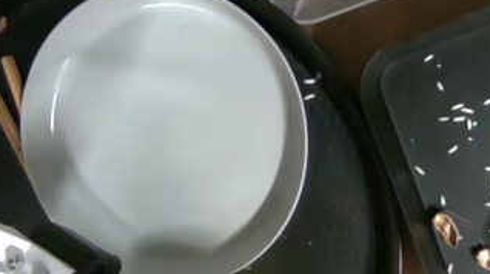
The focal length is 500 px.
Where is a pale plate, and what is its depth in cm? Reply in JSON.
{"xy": [162, 122], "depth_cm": 31.9}
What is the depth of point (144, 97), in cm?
32.0
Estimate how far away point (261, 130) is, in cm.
30.8
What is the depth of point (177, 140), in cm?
31.9
